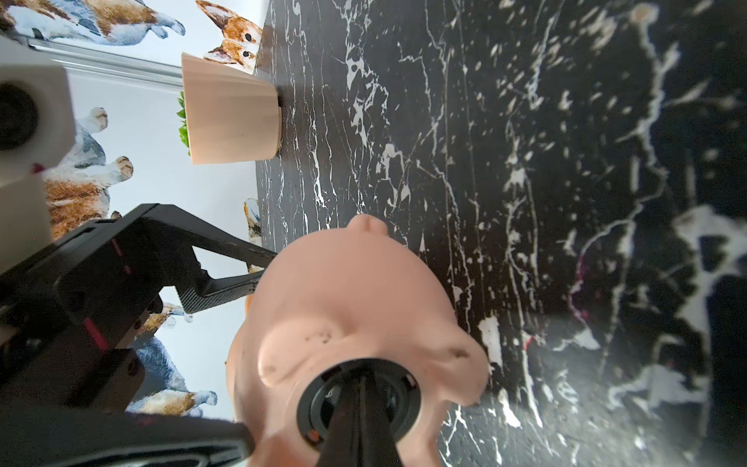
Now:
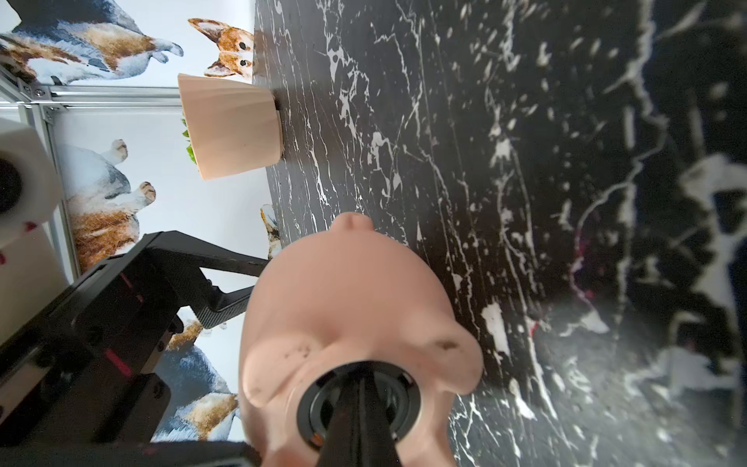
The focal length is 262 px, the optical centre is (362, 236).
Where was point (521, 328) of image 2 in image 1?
[516, 341]
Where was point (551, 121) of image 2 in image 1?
[566, 158]
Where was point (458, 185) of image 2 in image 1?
[469, 204]
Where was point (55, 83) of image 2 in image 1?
[35, 36]
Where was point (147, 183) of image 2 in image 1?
[125, 158]
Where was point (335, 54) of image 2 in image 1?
[355, 64]
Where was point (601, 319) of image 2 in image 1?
[593, 337]
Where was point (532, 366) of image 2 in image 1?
[523, 377]
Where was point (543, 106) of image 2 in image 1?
[560, 145]
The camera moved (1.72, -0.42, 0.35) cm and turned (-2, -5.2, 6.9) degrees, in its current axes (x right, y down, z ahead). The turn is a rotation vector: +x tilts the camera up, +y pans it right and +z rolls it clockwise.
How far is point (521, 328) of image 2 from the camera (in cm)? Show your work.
Same point in image 1: (516, 341)
Lens distortion: small
Corrected for the turn = (516, 341) rotated by (2, 5.2, -6.9) degrees = (559, 315)
Parallax in x = 559 - 521 = 38 px
Pixels from centre = 559 - 362 = 197 px
Depth = (focal length * move right - pixels from centre * move ahead) / parallax = (262 * 1.72 - 197 * 0.35) / 38 = (450.64 - 68.95) / 38 = 381.69 / 38 = 10.0 cm
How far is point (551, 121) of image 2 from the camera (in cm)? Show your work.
Same point in image 1: (566, 158)
Lens distortion: small
Corrected for the turn = (566, 158) rotated by (2, 5.2, -6.9) degrees = (597, 113)
Parallax in x = 597 - 551 = 46 px
Pixels from centre = 597 - 362 = 235 px
Depth = (focal length * move right - pixels from centre * move ahead) / parallax = (262 * 1.72 - 235 * 0.35) / 46 = (450.64 - 82.25) / 46 = 368.39 / 46 = 8.0 cm
